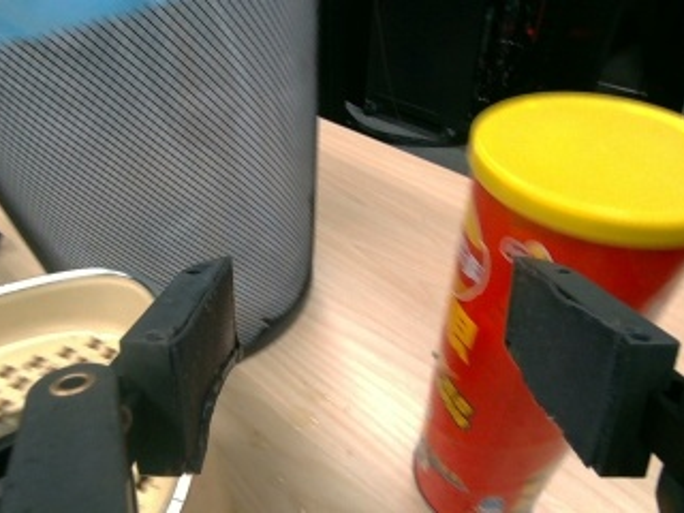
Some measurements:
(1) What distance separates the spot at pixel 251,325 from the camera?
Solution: 12.7 inches.
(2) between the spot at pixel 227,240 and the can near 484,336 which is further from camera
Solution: The spot at pixel 227,240.
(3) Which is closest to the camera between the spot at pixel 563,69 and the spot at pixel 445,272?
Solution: The spot at pixel 445,272.
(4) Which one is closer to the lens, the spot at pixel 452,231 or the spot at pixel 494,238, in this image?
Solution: The spot at pixel 494,238.
